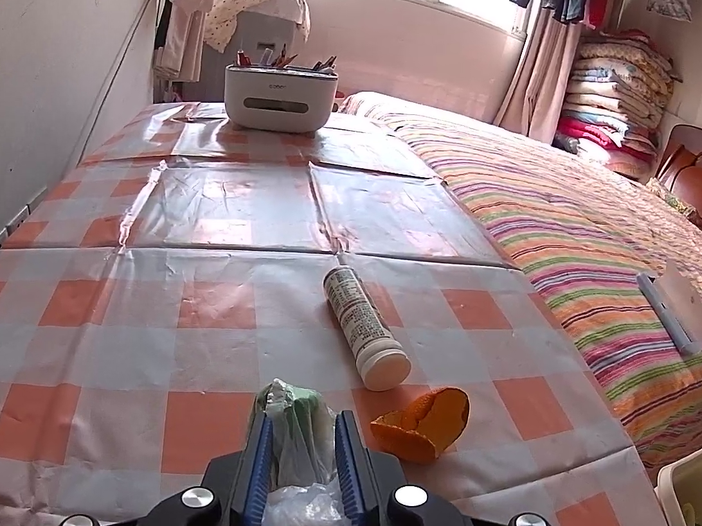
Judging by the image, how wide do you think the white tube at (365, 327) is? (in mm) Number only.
28
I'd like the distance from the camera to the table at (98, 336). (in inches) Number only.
10
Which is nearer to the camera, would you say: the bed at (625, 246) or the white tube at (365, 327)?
white tube
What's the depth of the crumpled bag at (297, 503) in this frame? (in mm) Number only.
96
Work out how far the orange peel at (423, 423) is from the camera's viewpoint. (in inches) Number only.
8
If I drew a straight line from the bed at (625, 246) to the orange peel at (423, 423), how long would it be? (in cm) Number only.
66
